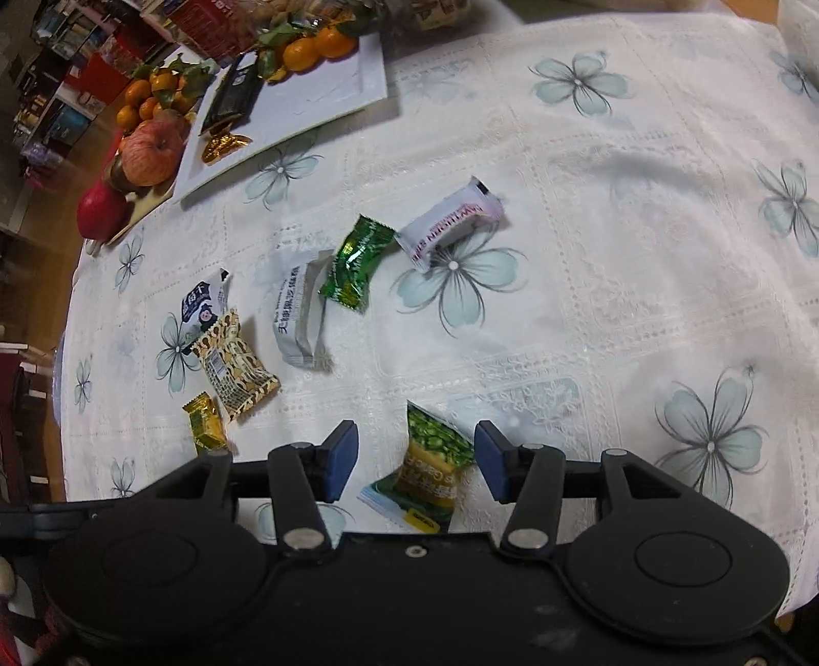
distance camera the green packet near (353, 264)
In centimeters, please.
About 22.9 cm

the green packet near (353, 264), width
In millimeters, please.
About 27 mm

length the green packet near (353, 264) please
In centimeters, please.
About 5.6 cm

